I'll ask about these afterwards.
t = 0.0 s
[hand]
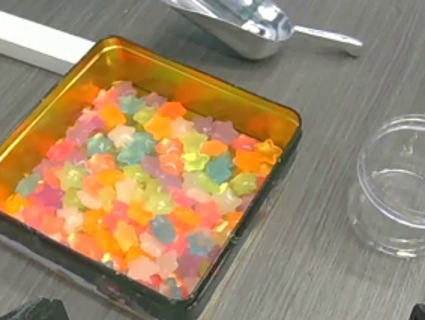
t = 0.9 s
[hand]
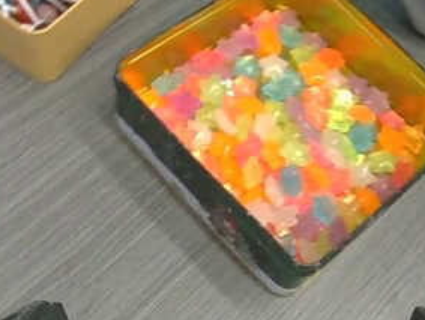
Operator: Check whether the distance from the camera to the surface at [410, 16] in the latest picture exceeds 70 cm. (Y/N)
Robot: N
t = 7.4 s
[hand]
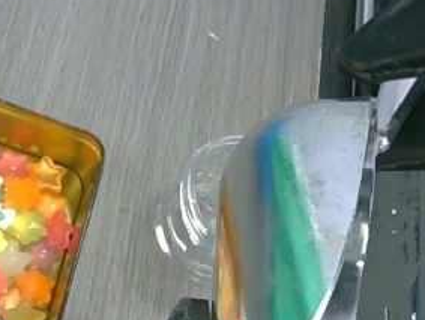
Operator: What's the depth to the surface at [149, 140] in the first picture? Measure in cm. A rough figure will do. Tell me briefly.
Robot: About 46 cm from the camera.
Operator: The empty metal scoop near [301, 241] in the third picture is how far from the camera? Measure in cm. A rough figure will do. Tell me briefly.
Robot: I'd say 11 cm.
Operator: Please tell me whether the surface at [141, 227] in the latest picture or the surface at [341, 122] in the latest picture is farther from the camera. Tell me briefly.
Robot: That's the surface at [141, 227] in the latest picture.
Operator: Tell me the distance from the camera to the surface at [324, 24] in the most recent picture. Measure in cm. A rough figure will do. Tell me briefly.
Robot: About 53 cm.
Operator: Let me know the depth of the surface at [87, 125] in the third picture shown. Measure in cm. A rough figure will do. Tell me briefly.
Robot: Depth: 39 cm.
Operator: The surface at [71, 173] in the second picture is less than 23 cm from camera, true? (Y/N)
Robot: N
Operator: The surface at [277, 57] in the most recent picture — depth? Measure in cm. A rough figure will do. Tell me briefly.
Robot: About 48 cm from the camera.
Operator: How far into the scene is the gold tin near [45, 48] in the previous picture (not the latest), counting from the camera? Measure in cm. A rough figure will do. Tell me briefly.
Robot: About 38 cm.
